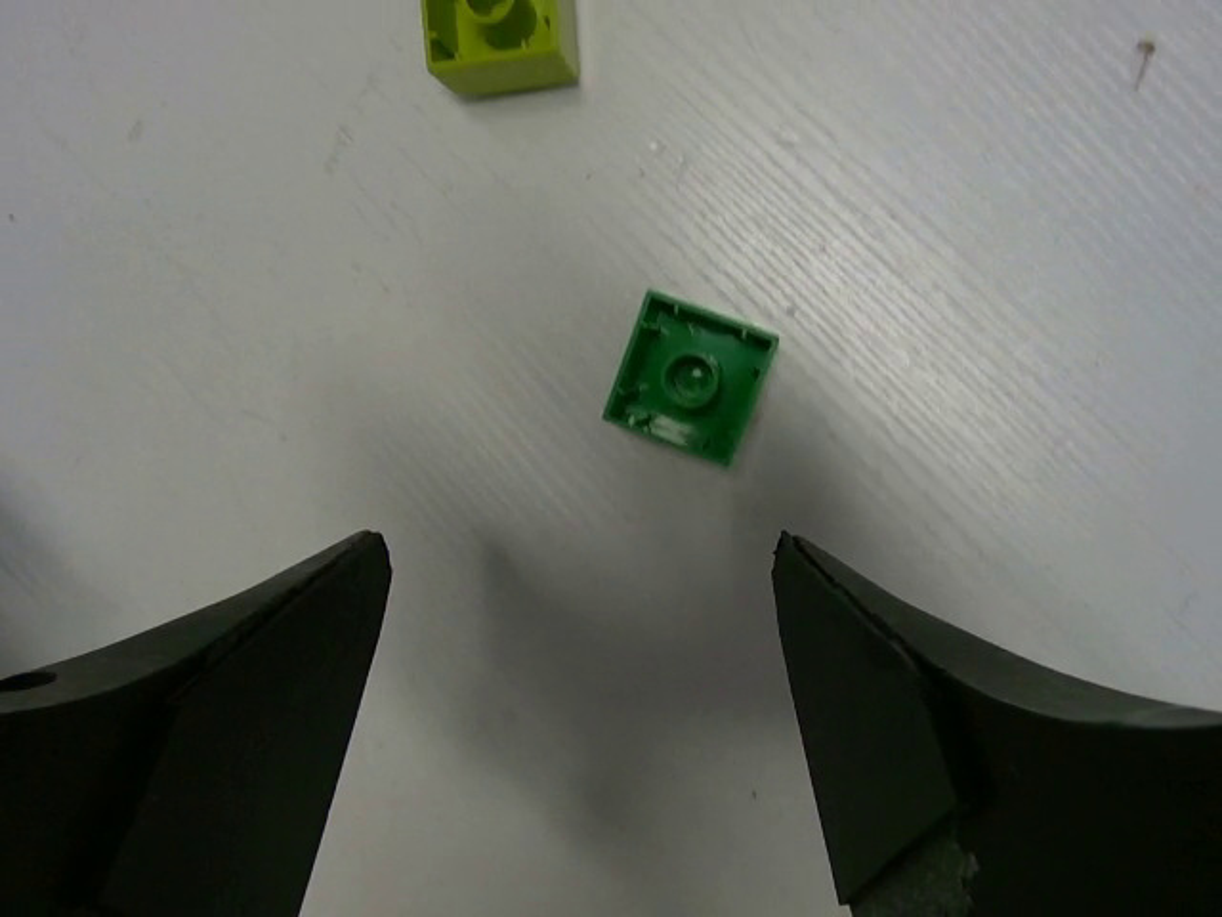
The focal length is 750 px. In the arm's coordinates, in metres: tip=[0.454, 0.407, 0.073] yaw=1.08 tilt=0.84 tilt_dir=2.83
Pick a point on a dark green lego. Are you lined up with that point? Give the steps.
Dark green lego: at (694, 367)
Where the gripper would land, going straight down: (624, 519)
Gap right in the picture ≈ 0.019 m
Gap up in the picture ≈ 0.039 m
Picture right, in the arm's axes = (cos(yaw), sin(yaw)) = (cos(1.08), sin(1.08)) = (0.471, 0.882)
Picture up, in the arm's axes = (-sin(yaw), cos(yaw)) = (-0.882, 0.471)
Move = gap right * picture right + gap up * picture up = 0.019 * (0.471, 0.882) + 0.039 * (-0.882, 0.471) = (-0.025, 0.035) m
Target = tip + move = (0.454, 0.407) + (-0.025, 0.035) = (0.429, 0.442) m
Length of the move = sqrt((-0.025)^2 + 0.035^2) = 0.043 m
Lined up (within 0.02 m)? 0.043 >= 0.02, so no
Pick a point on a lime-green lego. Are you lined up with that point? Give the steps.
Lime-green lego: at (485, 46)
Where the gripper would land, going straight down: (624, 519)
Gap right in the picture ≈ -0.032 m
Gap up in the picture ≈ 0.115 m
Picture right, in the arm's axes = (cos(yaw), sin(yaw)) = (cos(1.08), sin(1.08)) = (0.471, 0.882)
Picture up, in the arm's axes = (-sin(yaw), cos(yaw)) = (-0.882, 0.471)
Move = gap right * picture right + gap up * picture up = -0.032 * (0.471, 0.882) + 0.115 * (-0.882, 0.471) = (-0.117, 0.026) m
Target = tip + move = (0.454, 0.407) + (-0.117, 0.026) = (0.337, 0.433) m
Length of the move = sqrt((-0.117)^2 + 0.026^2) = 0.120 m
Lined up (within 0.02 m)? 0.120 >= 0.02, so no
